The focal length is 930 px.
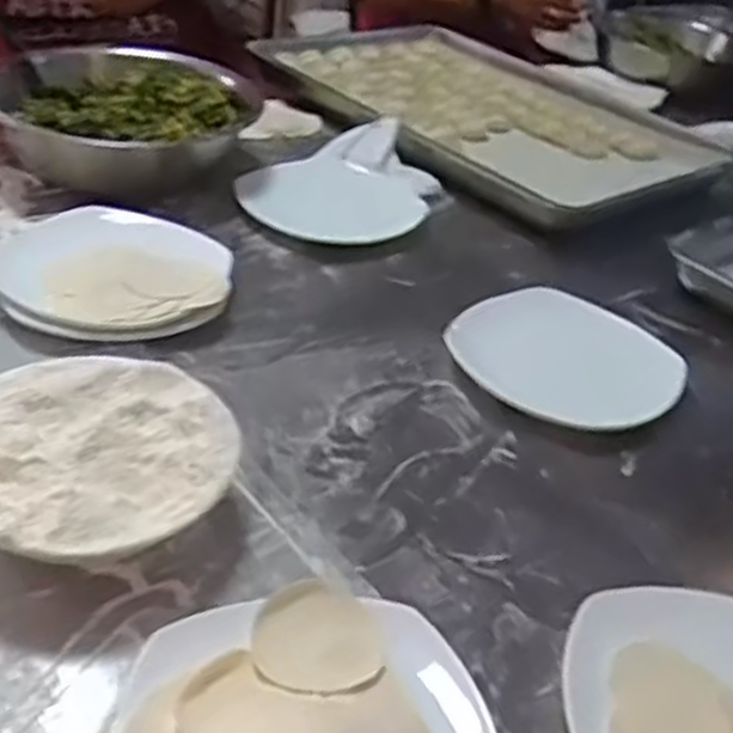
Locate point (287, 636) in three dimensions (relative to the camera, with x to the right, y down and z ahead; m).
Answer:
(-0.042, 0.145, 0.504)

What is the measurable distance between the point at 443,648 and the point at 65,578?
216 mm

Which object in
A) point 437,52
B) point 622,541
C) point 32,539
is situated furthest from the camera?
point 437,52

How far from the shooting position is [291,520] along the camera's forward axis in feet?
1.971

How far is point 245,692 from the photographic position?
0.469 meters

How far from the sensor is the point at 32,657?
1.615ft

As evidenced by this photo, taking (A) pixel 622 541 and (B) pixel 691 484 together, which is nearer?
(A) pixel 622 541

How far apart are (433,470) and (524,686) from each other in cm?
17.9

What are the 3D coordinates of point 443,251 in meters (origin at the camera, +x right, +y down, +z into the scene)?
(0.077, -0.116, 0.933)

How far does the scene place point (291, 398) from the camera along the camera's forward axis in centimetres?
70.6

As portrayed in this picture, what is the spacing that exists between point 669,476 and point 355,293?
31.5 centimetres

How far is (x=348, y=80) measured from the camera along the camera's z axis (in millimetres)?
1288

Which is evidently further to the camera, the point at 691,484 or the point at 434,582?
the point at 691,484

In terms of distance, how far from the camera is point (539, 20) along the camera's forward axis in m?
1.635

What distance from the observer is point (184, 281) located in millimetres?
766

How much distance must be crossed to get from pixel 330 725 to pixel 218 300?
1.254 ft

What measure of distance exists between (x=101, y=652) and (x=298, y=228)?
515mm

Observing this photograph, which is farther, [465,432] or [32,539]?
[465,432]

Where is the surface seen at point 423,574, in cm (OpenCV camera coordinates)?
(3.5, 12.8, 57.9)

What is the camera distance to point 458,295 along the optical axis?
90.6cm

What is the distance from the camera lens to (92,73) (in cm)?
101.7

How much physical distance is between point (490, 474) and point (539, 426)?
79mm

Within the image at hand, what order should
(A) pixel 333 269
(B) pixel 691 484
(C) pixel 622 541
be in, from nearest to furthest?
1. (C) pixel 622 541
2. (B) pixel 691 484
3. (A) pixel 333 269
